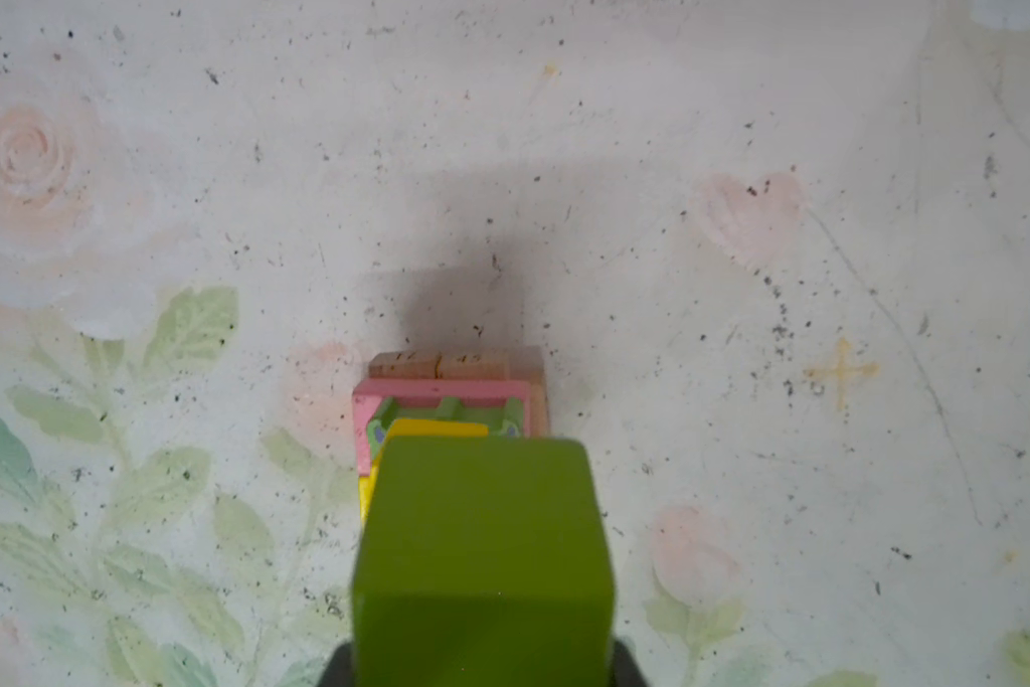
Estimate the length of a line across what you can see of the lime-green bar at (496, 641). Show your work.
Real size ≈ 2.8 cm
Edges: (354, 641), (612, 641)
Size in the image = 612 - 354 = 258 px
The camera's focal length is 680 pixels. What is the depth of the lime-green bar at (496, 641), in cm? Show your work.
Distance = focal length × real size / size in the image = 680 × 2.8 / 258 = 7.4 cm
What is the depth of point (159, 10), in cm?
25.3
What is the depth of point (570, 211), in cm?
25.1
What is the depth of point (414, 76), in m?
0.247
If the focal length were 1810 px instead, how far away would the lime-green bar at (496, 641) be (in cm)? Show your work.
Distance = focal length × real size / size in the image = 1810 × 2.8 / 258 = 19.6 cm
